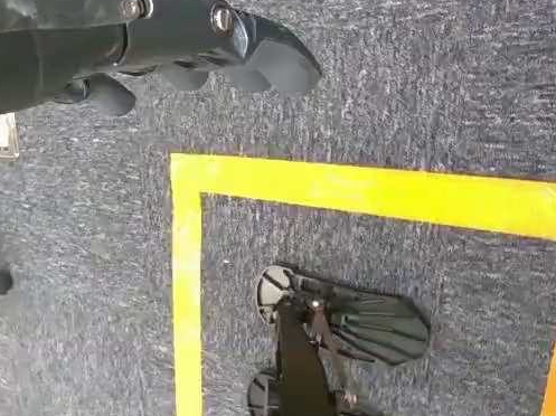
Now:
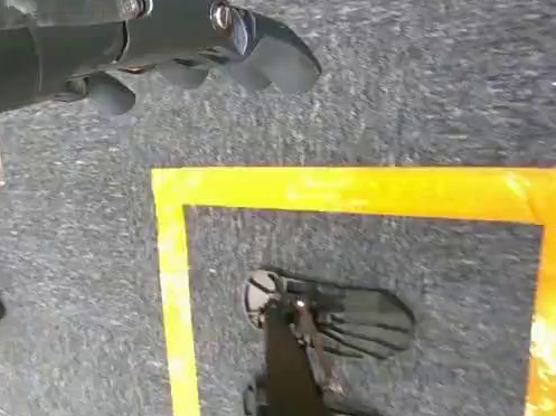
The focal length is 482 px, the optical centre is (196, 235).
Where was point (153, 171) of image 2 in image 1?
[173, 156]
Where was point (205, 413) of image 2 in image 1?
[207, 401]
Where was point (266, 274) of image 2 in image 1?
[281, 270]
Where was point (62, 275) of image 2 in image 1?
[71, 253]
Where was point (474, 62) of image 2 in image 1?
[522, 68]
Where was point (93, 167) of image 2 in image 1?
[110, 146]
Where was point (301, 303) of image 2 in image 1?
[315, 303]
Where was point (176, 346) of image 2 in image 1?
[182, 332]
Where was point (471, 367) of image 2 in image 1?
[485, 380]
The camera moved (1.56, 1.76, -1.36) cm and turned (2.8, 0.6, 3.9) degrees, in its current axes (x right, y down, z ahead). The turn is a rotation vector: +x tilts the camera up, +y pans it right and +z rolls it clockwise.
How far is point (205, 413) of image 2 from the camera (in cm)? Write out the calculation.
Same point in image 1: (207, 401)
Lens distortion: small
Corrected for the turn = (207, 401) rotated by (-2.8, -0.6, -3.9) degrees = (214, 427)
Shift in y = 427 - 413 = 14 px
Pixels from centre = 427 - 235 = 192 px
Depth = (focal length * move down - pixels from centre * move ahead) / shift = (482 * 1.76 - 192 * (-1.36)) / 14 = (848.32 - (-261.12)) / 14 = 1109.44 / 14 = 79.2 cm
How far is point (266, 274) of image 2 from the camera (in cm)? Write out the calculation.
Same point in image 1: (281, 270)
Lens distortion: small
Corrected for the turn = (281, 270) rotated by (-2.8, -0.6, -3.9) degrees = (279, 288)
Shift in y = 288 - 274 = 14 px
Pixels from centre = 288 - 235 = 53 px
Depth = (focal length * move down - pixels from centre * move ahead) / shift = (482 * 1.76 - 53 * (-1.36)) / 14 = (848.32 - (-72.08)) / 14 = 920.4 / 14 = 65.7 cm
